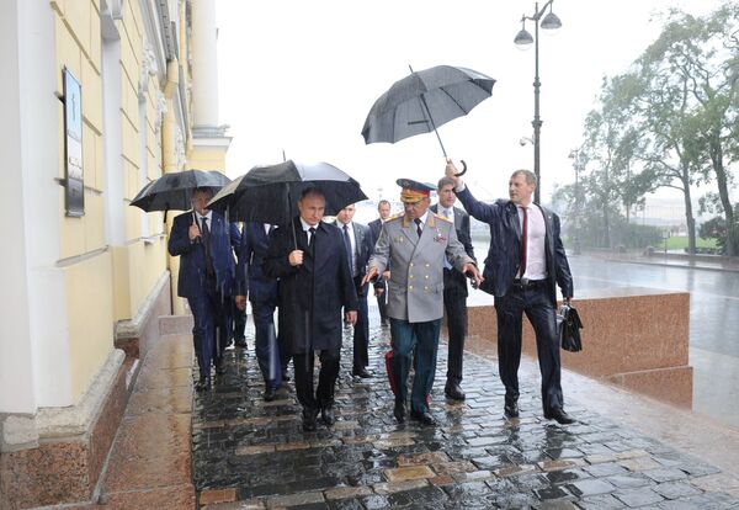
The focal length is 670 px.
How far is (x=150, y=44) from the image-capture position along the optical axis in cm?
995

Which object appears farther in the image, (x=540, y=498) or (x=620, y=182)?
(x=620, y=182)

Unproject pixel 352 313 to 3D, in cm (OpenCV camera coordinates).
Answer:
(-12, 43, 495)

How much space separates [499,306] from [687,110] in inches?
1205

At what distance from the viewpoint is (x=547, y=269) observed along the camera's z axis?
5211mm

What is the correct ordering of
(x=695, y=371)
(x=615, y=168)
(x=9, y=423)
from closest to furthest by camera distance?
(x=9, y=423)
(x=695, y=371)
(x=615, y=168)

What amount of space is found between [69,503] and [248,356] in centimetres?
439

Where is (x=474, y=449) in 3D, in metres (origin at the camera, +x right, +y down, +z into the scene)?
(0.70, 1.30, 4.46)

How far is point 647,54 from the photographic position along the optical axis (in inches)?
1293

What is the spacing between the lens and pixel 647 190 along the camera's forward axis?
35.3 metres

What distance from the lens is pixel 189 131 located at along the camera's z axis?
22750mm

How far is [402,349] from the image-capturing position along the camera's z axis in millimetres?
5125

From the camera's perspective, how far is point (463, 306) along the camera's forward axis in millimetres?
5918

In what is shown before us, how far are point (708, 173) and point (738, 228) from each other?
302 centimetres

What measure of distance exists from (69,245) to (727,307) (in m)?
17.0

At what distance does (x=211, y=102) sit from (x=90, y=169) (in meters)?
23.0

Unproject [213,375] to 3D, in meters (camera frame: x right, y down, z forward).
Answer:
(-1.59, 1.22, 6.79)

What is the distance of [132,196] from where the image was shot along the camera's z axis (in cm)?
756

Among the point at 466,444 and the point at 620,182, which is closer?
the point at 466,444

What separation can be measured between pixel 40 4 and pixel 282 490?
2953 mm

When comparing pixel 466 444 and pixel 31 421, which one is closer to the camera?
pixel 31 421

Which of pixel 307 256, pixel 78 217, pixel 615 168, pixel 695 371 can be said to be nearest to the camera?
pixel 78 217

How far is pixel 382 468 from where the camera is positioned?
415 cm
